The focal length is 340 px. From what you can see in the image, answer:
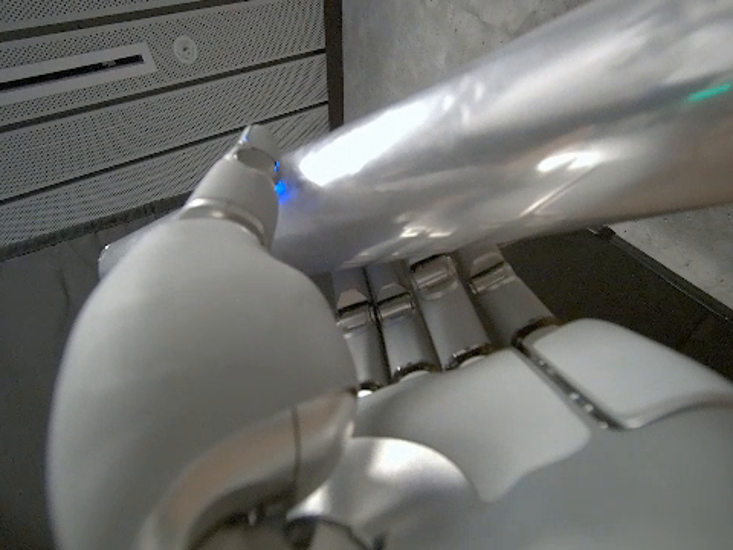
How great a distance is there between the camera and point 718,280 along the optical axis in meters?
0.65

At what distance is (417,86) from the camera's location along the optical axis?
111.5 cm

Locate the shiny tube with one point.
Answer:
(555,138)

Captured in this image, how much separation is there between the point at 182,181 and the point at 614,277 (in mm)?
1476

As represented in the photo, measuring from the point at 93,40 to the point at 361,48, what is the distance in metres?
0.86

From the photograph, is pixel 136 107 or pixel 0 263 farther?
pixel 136 107

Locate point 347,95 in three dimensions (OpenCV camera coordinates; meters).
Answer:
(-0.084, -0.710, 1.484)

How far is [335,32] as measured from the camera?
1.36 m

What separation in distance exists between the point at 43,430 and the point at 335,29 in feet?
4.71

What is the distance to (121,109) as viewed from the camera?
3.868 ft

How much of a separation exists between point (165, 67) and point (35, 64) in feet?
1.13

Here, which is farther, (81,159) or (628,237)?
(81,159)

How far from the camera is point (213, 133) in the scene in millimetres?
1353

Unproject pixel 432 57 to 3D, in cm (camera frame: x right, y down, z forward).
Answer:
(19.6, -59.4, 102.9)

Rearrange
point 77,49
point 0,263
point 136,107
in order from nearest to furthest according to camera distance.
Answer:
point 0,263, point 77,49, point 136,107

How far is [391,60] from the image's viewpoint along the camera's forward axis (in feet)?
3.86

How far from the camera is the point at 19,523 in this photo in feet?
1.26

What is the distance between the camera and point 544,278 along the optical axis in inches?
25.84
